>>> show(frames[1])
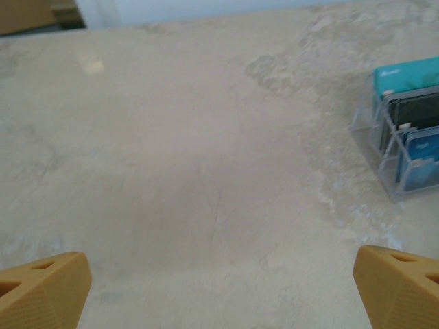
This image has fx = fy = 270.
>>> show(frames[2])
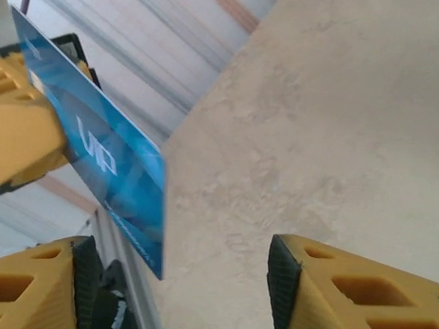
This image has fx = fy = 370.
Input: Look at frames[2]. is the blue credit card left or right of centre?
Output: left
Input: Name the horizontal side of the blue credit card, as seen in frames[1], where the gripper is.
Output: left
